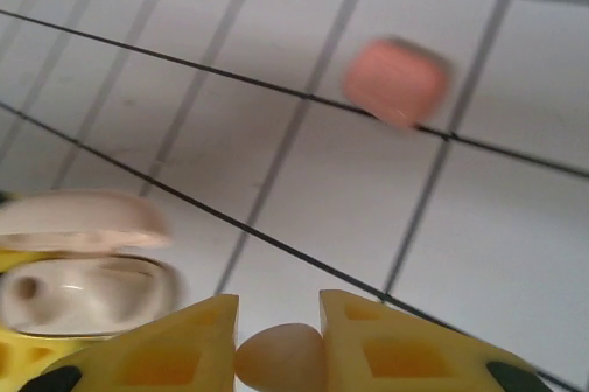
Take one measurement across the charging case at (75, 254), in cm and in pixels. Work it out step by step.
Physical size ≈ 4.1 cm
Edges: (68, 191), (86, 336)
Size in pixels = sqrt((86 - 68)^2 + (336 - 191)^2) = 146 px
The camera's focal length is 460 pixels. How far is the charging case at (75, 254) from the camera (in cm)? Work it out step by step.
Depth = focal length * physical size / size in pixels = 460 * 4.1 / 146 = 12.9 cm
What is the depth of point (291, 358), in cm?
8.1
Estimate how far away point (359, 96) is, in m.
0.290
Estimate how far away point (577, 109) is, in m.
0.245
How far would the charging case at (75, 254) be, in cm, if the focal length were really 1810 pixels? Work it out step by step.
Depth = focal length * physical size / size in pixels = 1810 * 4.1 / 146 = 50.8 cm
